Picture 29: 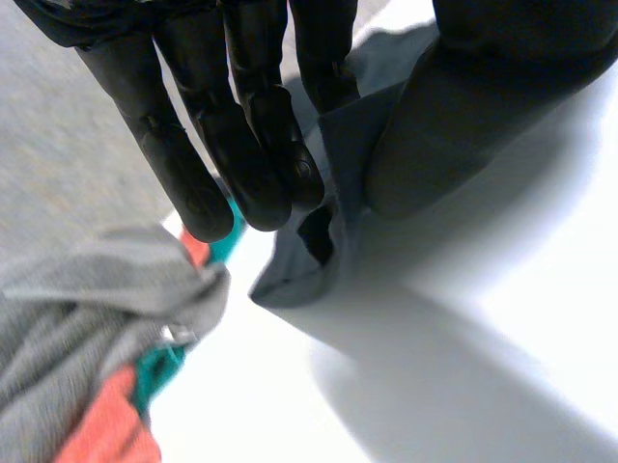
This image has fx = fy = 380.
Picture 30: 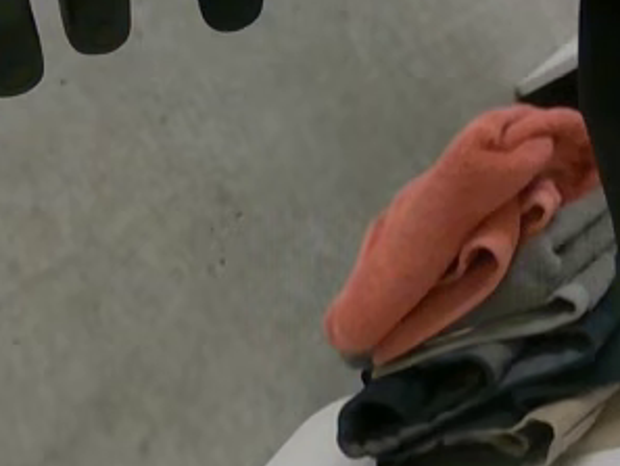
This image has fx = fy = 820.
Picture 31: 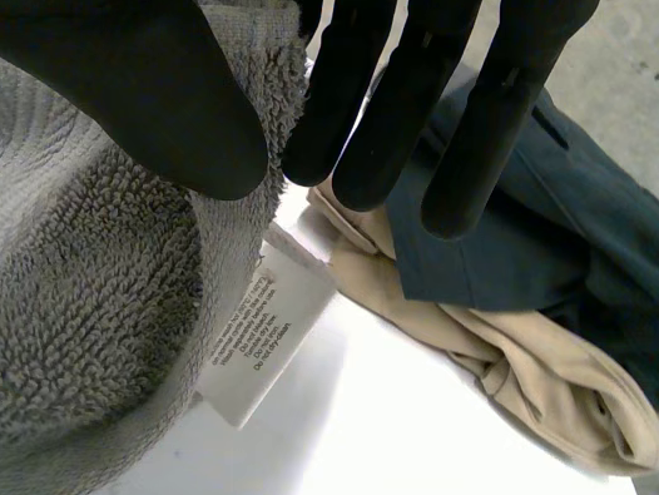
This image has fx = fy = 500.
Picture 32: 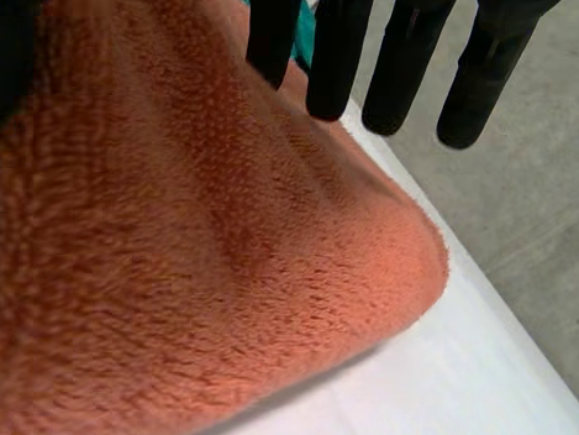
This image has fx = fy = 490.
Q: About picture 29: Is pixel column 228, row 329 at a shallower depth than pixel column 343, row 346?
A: No.
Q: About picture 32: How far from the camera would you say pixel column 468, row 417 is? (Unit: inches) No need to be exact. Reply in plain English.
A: Estimated at 10 inches.
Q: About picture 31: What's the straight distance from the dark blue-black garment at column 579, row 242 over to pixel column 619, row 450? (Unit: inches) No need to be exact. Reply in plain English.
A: Roughly 4 inches.
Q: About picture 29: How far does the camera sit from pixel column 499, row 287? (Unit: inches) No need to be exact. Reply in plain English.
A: Pixel column 499, row 287 sits about 8 inches away.
